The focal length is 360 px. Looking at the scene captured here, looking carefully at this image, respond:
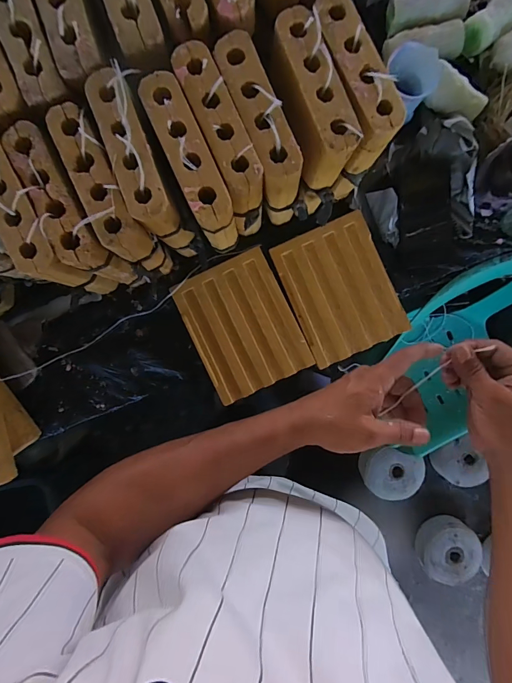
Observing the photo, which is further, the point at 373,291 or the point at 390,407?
the point at 373,291

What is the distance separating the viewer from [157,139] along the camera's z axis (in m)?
0.39

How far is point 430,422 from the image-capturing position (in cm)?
95.0

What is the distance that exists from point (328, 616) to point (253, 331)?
15.81 inches

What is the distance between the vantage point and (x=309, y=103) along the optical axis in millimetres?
390

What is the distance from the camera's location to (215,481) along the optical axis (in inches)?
14.00

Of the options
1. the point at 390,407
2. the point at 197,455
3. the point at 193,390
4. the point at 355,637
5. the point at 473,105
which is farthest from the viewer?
the point at 193,390

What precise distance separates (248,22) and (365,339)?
17.04 inches

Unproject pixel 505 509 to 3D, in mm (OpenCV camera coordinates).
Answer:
(238, 160, 346)

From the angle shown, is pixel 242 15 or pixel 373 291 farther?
pixel 373 291

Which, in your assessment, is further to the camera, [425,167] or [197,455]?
[425,167]

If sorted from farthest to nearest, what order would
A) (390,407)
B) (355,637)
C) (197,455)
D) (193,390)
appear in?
(193,390)
(390,407)
(197,455)
(355,637)

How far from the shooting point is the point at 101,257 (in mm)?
422

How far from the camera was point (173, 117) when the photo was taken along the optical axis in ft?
1.26

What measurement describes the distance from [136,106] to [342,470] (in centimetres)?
124.9

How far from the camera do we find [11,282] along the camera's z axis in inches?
22.59

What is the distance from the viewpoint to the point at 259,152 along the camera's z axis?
0.39m

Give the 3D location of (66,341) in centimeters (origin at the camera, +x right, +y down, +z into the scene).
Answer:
(-31.1, 0.0, 59.6)

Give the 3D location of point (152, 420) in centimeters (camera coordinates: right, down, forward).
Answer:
(-31.1, 23.8, 109.0)

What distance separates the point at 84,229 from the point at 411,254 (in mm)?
480

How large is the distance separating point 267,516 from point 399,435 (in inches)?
5.66

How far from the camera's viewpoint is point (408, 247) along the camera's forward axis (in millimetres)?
584

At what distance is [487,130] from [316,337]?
41.3 cm
